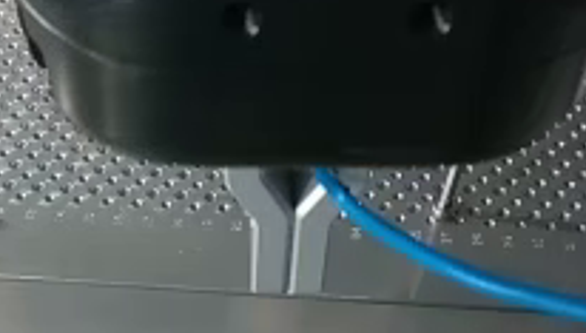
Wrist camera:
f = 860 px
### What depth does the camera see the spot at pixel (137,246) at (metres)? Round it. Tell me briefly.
Estimated at 0.56 m.

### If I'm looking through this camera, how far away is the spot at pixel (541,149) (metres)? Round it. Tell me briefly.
The camera is 0.65 m from the spot at pixel (541,149).

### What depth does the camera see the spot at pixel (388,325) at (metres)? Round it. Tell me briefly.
I'd estimate 0.53 m.

